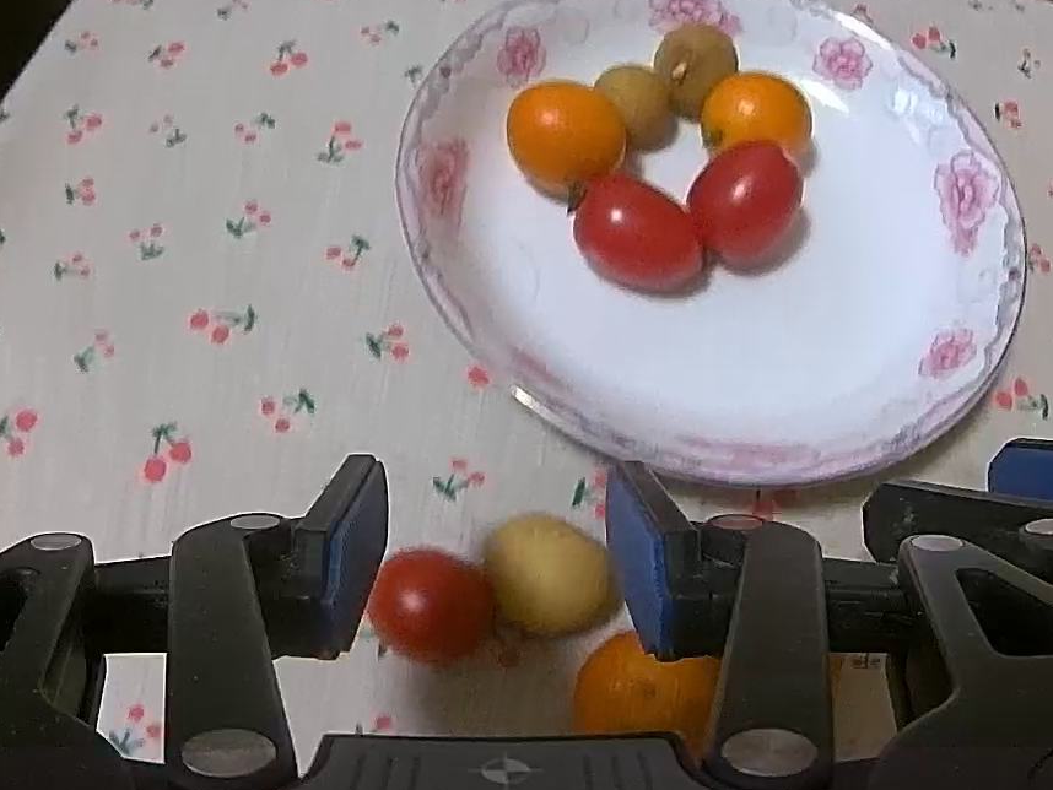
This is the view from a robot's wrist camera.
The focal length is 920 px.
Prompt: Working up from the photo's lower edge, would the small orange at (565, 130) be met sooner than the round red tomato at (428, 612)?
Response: no

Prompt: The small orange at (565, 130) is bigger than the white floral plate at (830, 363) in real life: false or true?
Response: false

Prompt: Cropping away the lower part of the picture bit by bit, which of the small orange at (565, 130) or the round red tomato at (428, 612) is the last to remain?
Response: the small orange

